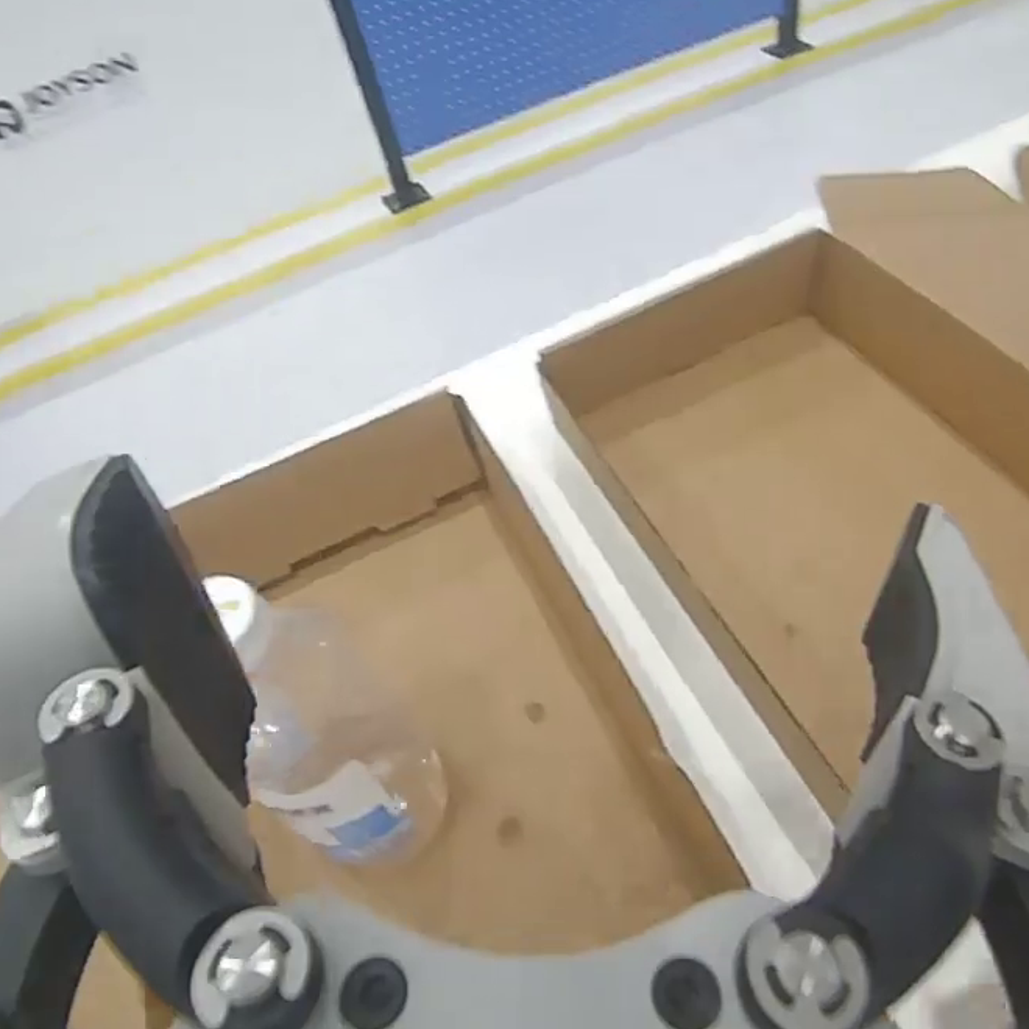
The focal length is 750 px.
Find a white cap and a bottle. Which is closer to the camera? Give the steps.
White cap: pixel (250, 608), depth ≈ 22.6 cm
Bottle: pixel (332, 758), depth ≈ 25.9 cm
Depths: 22.6 < 25.9
Answer: white cap
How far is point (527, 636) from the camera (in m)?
0.404
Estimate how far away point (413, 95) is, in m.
2.253
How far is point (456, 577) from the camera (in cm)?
43.6
